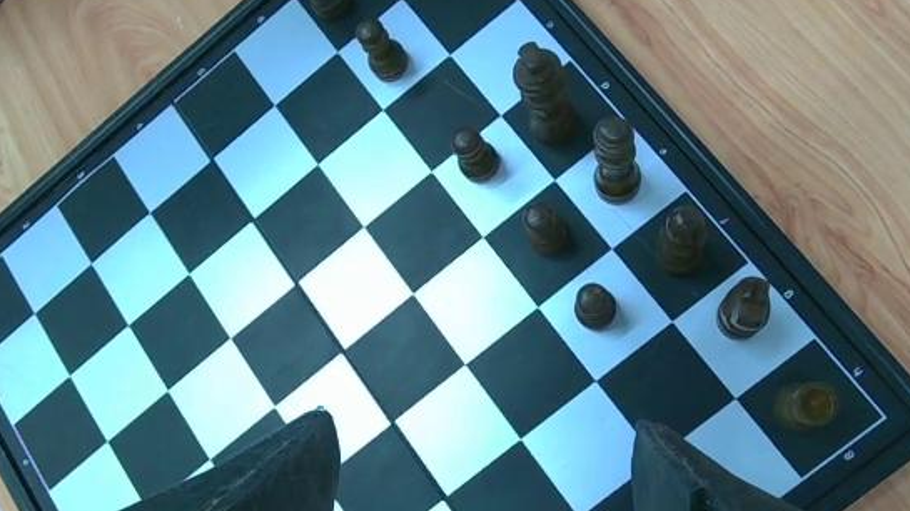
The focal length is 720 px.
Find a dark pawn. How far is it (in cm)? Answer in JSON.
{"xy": [383, 49], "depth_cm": 28.3}
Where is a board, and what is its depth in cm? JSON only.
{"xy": [254, 268], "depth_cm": 29.9}
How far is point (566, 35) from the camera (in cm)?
28.5
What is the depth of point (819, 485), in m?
0.25
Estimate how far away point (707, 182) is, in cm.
26.7
